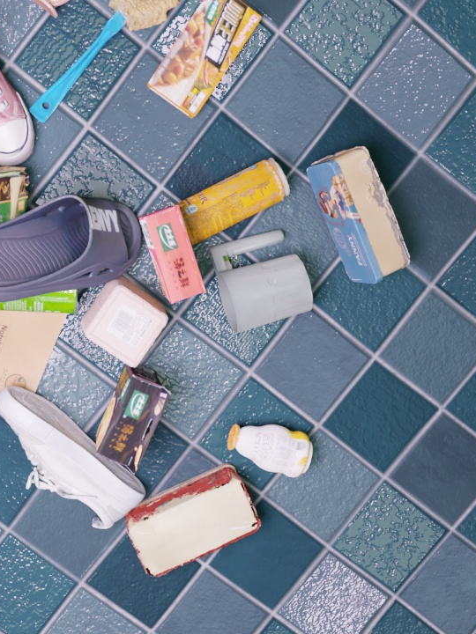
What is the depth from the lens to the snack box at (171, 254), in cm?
101.9
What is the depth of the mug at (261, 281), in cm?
105.9
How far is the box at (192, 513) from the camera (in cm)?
108.6
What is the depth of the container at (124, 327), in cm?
103.4
